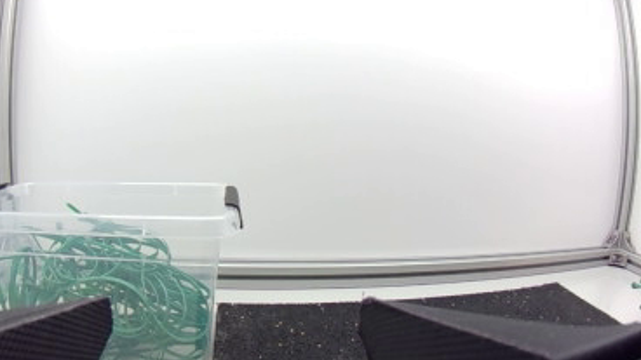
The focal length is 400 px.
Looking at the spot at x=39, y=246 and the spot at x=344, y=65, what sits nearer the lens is the spot at x=39, y=246.
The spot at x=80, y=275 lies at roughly 27.6 cm from the camera.
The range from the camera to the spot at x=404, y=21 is 63.5 cm.
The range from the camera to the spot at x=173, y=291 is 29.6 cm.
